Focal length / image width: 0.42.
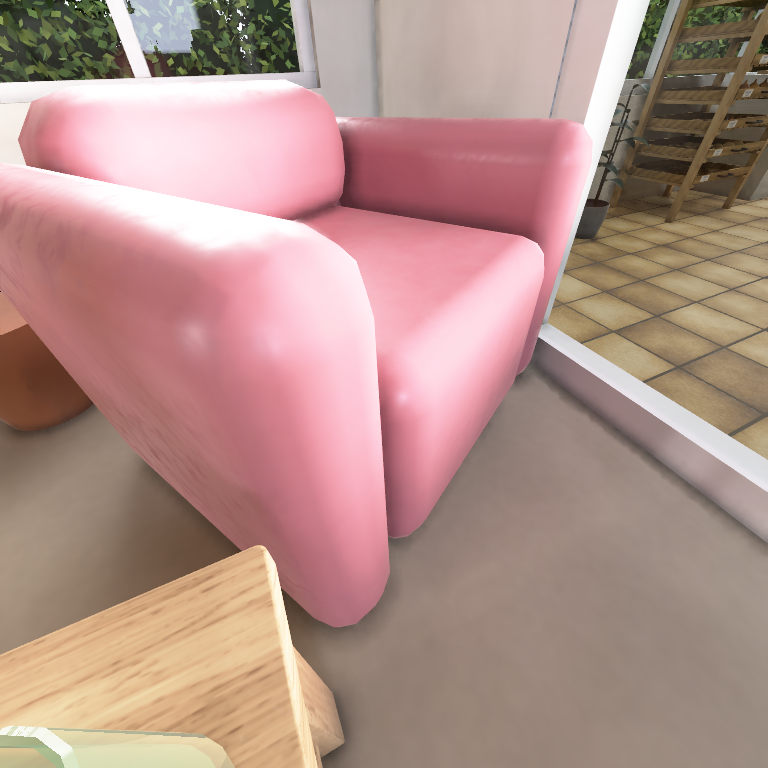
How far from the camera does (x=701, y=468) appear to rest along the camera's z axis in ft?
2.436

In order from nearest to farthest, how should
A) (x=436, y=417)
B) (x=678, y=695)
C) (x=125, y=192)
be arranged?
(x=125, y=192) → (x=436, y=417) → (x=678, y=695)

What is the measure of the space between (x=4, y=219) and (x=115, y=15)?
4.418 feet

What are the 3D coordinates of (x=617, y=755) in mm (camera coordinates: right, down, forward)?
(320, 509, 471)

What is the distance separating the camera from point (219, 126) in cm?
62.0

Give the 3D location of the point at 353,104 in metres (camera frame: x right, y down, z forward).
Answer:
(-0.130, -1.192, 1.466)

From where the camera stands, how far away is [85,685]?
191 millimetres

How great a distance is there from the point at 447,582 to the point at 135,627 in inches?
21.79

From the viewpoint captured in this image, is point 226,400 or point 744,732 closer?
point 226,400

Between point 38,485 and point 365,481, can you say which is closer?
point 365,481

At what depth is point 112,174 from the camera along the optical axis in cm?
52.7

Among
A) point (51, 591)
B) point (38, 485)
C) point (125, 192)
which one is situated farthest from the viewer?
point (38, 485)

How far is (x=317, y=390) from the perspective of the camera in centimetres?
23.1

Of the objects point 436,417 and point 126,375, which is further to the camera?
point 436,417

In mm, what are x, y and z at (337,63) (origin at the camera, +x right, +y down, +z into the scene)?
(-185, -1273, 1365)

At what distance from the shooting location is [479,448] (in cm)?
87.0

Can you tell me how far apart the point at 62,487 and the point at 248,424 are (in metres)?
0.936

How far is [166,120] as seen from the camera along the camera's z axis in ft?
1.854

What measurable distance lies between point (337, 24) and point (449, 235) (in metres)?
1.234

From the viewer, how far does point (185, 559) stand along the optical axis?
689mm

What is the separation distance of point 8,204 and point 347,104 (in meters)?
1.513

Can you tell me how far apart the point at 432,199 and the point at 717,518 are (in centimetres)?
93.5

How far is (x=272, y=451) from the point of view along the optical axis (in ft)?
0.819
